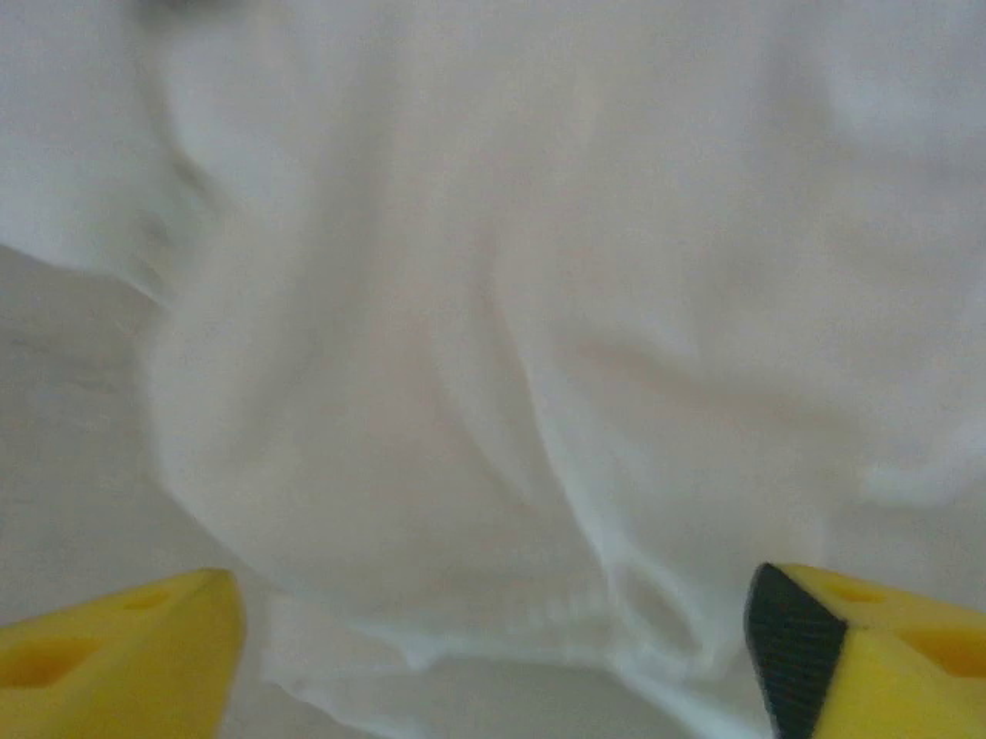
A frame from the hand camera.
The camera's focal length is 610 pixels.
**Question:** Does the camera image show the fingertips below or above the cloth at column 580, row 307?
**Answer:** below

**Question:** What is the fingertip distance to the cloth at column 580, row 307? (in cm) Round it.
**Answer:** 9 centimetres

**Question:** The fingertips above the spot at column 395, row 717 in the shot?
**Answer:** yes

